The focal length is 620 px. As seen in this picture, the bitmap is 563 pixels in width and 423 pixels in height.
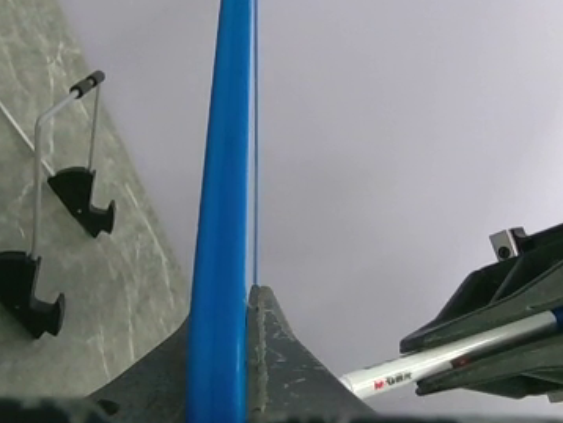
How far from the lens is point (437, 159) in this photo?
0.72m

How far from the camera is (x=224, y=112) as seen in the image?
0.09 metres

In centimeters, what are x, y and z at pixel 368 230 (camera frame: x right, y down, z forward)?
(10.5, 2.3, 74.4)

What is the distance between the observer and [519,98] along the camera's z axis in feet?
2.30

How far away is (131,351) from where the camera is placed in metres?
0.57

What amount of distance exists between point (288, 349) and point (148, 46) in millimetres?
729

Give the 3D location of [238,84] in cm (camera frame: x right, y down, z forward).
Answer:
(-0.7, -2.0, 9.5)

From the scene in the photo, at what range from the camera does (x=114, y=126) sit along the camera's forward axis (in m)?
0.75

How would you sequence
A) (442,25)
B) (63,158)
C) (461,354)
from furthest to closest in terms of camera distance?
(442,25)
(63,158)
(461,354)

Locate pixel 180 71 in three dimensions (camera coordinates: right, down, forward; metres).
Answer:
(-0.126, -0.174, 0.768)

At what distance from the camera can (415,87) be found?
2.363ft

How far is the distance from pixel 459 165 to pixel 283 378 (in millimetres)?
669

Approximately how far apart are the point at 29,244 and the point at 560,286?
0.41 meters

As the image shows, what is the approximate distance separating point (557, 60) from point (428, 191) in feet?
0.66

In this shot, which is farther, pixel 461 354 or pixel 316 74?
pixel 316 74

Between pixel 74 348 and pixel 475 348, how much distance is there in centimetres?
36.2

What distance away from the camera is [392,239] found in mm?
740

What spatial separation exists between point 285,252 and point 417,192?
17.5cm

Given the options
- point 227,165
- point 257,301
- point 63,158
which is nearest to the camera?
point 227,165

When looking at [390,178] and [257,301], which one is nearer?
[257,301]

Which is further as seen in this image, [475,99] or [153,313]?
[475,99]

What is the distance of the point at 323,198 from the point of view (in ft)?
2.46

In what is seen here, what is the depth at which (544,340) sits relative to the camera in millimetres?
224
